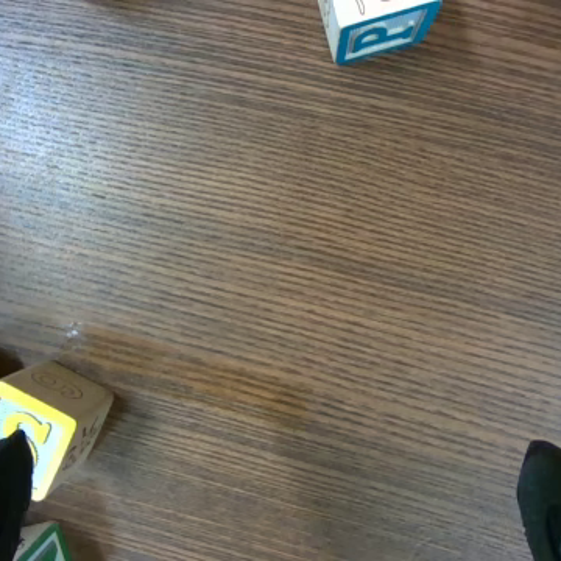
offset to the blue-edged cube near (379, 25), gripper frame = 0.029 m to the right, then 0.077 m up, then 0.091 m forward.
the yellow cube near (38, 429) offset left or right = 0.072 m to the left.
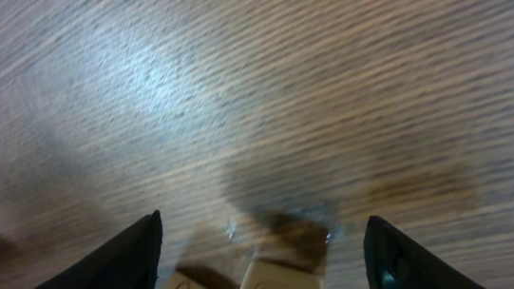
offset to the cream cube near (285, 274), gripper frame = 0.009 m to the right, then 0.033 m down, then 0.011 m forward.
